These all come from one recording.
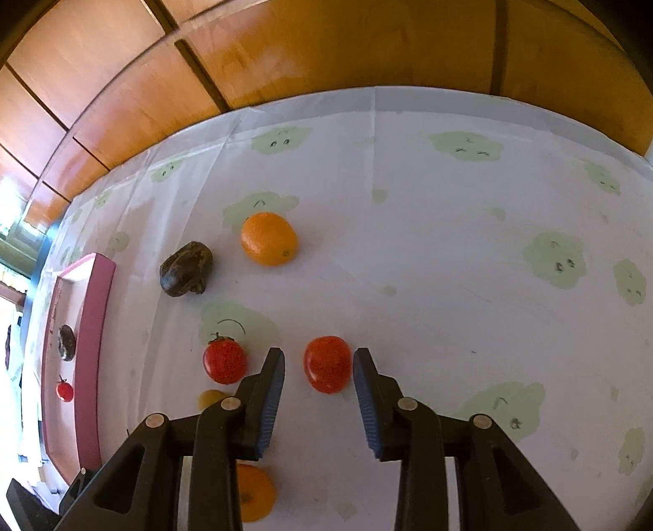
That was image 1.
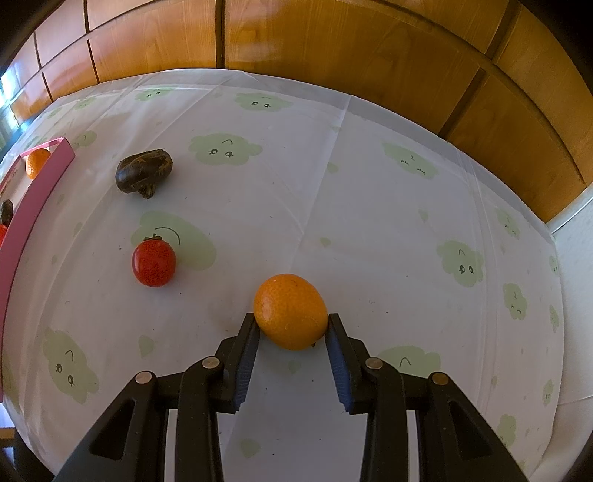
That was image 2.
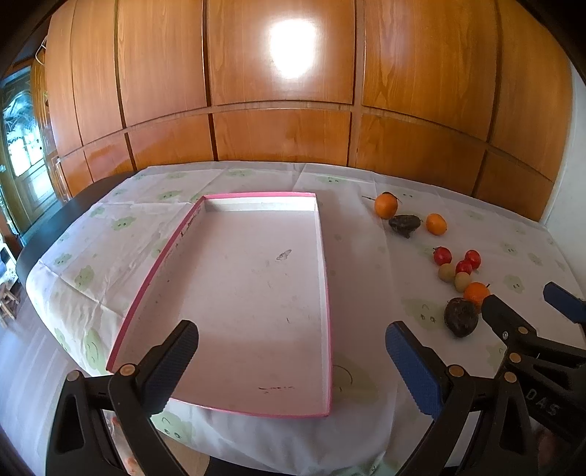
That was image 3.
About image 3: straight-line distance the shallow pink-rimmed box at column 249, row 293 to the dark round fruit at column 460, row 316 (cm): 23
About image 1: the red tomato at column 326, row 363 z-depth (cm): 12
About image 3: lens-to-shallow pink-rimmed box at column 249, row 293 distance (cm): 23
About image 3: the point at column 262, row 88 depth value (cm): 44
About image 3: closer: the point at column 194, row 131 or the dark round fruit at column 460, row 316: dark round fruit at column 460, row 316
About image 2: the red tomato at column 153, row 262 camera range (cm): 11
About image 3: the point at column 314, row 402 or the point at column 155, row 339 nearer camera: point at column 314, row 402
